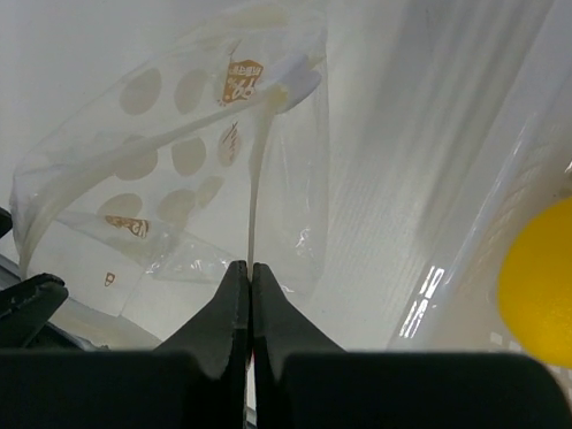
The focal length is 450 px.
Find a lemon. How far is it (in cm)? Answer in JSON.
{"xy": [558, 277], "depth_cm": 19.2}
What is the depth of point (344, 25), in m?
0.260
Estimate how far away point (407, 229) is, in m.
0.278
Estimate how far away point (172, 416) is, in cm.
3.3
